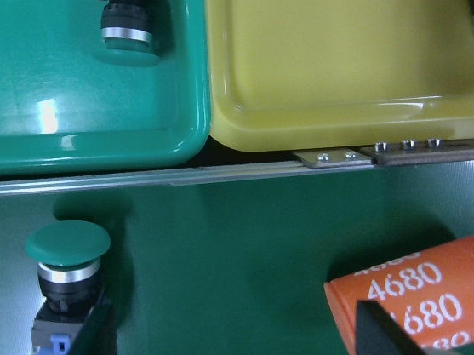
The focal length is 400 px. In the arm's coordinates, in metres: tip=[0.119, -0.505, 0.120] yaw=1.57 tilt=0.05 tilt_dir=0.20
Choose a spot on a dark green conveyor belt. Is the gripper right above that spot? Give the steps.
Dark green conveyor belt: pixel (219, 245)
Where the gripper would land: (221, 240)
Gap right in the picture ≈ -0.001 m
Gap up in the picture ≈ -0.003 m
Picture right, in the arm's axes = (cos(yaw), sin(yaw)) = (cos(1.57), sin(1.57)) = (0.001, 1.000)
Picture up, in the arm's axes = (-sin(yaw), cos(yaw)) = (-1.000, 0.001)
Move = gap right · picture right + gap up · picture up = -0.001 · (0.001, 1.000) + (-0.003) · (-1.000, 0.001) = (0.003, -0.001) m
Goal = tip + move = (0.119, -0.505) + (0.003, -0.001) = (0.122, -0.506) m
Length of the move = √(0.003² + (-0.001)²) = 0.003 m
Lined up (within 0.02 m)? 0.003 < 0.02, so yes
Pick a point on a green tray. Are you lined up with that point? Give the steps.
Green tray: pixel (14, 146)
Where the gripper would land: (221, 240)
Gap right in the picture ≈ -0.129 m
Gap up in the picture ≈ 0.060 m
Picture right, in the arm's axes = (cos(yaw), sin(yaw)) = (cos(1.57), sin(1.57)) = (0.001, 1.000)
Picture up, in the arm's axes = (-sin(yaw), cos(yaw)) = (-1.000, 0.001)
Move = gap right · picture right + gap up · picture up = -0.129 · (0.001, 1.000) + 0.060 · (-1.000, 0.001) = (-0.060, -0.129) m
Goal = tip + move = (0.119, -0.505) + (-0.060, -0.129) = (0.059, -0.634) m
Length of the move = √((-0.060)² + (-0.129)²) = 0.142 m
Lined up (within 0.02 m)? 0.142 ≥ 0.02, so no
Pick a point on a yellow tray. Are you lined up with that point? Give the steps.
Yellow tray: pixel (338, 117)
Where the gripper would land: (221, 240)
Gap right in the picture ≈ 0.074 m
Gap up in the picture ≈ 0.073 m
Picture right, in the arm's axes = (cos(yaw), sin(yaw)) = (cos(1.57), sin(1.57)) = (0.001, 1.000)
Picture up, in the arm's axes = (-sin(yaw), cos(yaw)) = (-1.000, 0.001)
Move = gap right · picture right + gap up · picture up = 0.074 · (0.001, 1.000) + 0.073 · (-1.000, 0.001) = (-0.073, 0.074) m
Goal = tip + move = (0.119, -0.505) + (-0.073, 0.074) = (0.046, -0.431) m
Length of the move = √((-0.073)² + 0.074²) = 0.104 m
Lined up (within 0.02 m)? 0.104 ≥ 0.02, so no
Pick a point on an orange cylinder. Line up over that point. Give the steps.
Orange cylinder: pixel (405, 292)
Where the gripper would land: (221, 240)
Gap right in the picture ≈ 0.103 m
Gap up in the picture ≈ -0.025 m
Picture right, in the arm's axes = (cos(yaw), sin(yaw)) = (cos(1.57), sin(1.57)) = (0.001, 1.000)
Picture up, in the arm's axes = (-sin(yaw), cos(yaw)) = (-1.000, 0.001)
Move = gap right · picture right + gap up · picture up = 0.103 · (0.001, 1.000) + (-0.025) · (-1.000, 0.001) = (0.025, 0.103) m
Goal = tip + move = (0.119, -0.505) + (0.025, 0.103) = (0.144, -0.402) m
Length of the move = √(0.025² + 0.103²) = 0.106 m
Lined up to begin with (within 0.02 m)? 0.106 ≥ 0.02, so no
